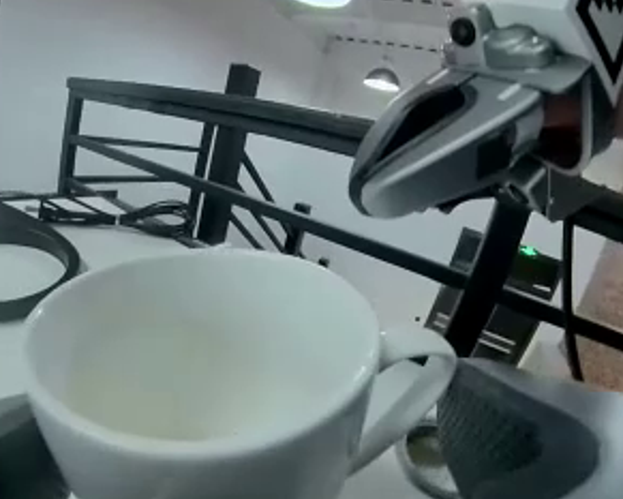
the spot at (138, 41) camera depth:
2.11 meters.
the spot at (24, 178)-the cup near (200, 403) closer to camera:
The cup near (200, 403).
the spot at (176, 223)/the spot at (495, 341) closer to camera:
The spot at (176, 223).
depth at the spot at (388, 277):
4.14 meters.
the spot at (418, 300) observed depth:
4.06 meters.
